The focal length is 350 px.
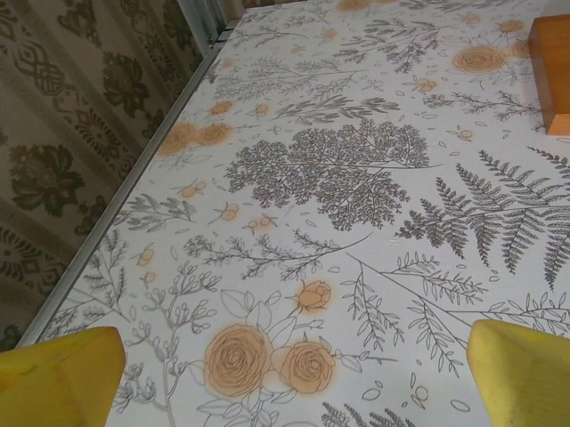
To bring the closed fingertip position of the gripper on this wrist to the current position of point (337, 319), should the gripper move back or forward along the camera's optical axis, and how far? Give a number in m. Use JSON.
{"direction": "forward", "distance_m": 0.101}

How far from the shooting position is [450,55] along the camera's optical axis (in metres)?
0.31

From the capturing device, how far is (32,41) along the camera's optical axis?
0.29m

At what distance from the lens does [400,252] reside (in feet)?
0.69

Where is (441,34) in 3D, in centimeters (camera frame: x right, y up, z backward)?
(14.7, 17.3, -33.0)

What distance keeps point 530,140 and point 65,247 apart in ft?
1.32

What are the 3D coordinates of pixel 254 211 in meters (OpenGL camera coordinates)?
(-0.025, 0.002, -0.256)

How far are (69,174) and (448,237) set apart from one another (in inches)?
13.26

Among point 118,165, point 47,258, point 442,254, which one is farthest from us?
point 118,165

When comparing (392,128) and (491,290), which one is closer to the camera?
(491,290)

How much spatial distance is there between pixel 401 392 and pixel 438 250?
0.08 metres

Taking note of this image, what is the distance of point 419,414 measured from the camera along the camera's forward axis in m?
0.16

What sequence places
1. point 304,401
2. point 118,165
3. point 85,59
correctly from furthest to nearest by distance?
point 118,165, point 85,59, point 304,401

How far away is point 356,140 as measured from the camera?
27.3 centimetres

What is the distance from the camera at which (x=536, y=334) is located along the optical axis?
8.0 cm

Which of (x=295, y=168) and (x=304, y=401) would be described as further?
(x=295, y=168)

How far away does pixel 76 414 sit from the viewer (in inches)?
2.99

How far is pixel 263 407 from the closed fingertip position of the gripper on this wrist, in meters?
0.11

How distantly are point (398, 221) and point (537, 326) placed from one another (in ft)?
0.30

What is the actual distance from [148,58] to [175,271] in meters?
0.30

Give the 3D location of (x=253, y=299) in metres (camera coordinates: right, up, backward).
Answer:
(-0.021, -0.053, -0.214)

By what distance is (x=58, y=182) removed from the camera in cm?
32.3

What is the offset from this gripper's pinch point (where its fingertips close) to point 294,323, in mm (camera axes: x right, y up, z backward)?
(2, -28, -105)

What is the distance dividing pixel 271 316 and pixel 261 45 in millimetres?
321

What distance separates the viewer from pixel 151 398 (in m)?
0.19

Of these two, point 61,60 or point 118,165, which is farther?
point 118,165

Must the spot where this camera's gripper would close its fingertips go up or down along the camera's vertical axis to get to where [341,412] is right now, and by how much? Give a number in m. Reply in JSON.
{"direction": "down", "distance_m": 0.062}
